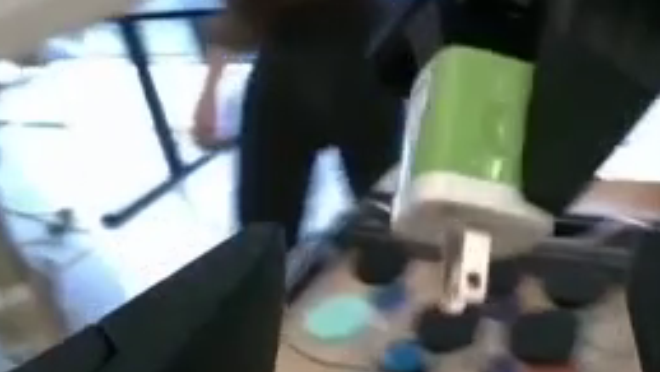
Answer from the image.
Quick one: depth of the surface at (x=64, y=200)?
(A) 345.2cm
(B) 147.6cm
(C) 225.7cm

(A) 345.2cm

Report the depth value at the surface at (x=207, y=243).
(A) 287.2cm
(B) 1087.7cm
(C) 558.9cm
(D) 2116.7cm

(A) 287.2cm

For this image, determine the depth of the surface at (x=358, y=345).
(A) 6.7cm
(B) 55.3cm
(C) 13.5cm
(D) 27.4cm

(B) 55.3cm

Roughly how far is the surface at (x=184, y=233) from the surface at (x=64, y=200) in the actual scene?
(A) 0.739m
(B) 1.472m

(A) 0.739m

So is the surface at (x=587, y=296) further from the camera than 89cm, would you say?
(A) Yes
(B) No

(B) No

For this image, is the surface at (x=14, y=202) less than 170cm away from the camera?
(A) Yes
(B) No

(B) No

